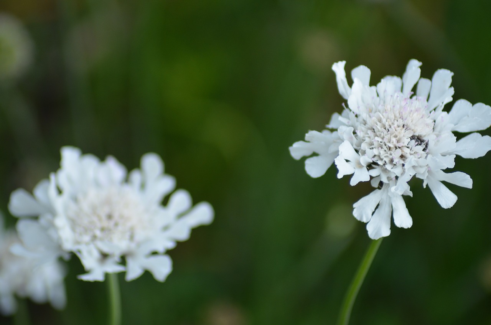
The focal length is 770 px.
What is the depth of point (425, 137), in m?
0.174
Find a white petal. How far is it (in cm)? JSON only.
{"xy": [380, 220], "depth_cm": 16.6}
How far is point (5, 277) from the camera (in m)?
0.238
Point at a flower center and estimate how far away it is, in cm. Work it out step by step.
Location: (106, 216)
Edges: (67, 220), (145, 211)
Size in pixels = sqrt((145 - 67)^2 + (220 - 211)^2) = 79 px
Physical size: about 2.0 cm
Distance from the camera = focal length * physical size / size in pixels = 770 * 2.0 / 79 = 19.5 cm
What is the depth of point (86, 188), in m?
0.200
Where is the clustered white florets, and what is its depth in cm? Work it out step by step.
Location: (107, 216)
Edges: (10, 210), (210, 221)
Size in pixels = sqrt((210 - 10)^2 + (221 - 210)^2) = 200 px
Physical size: about 5.1 cm
Distance from the camera = focal length * physical size / size in pixels = 770 * 5.1 / 200 = 19.6 cm
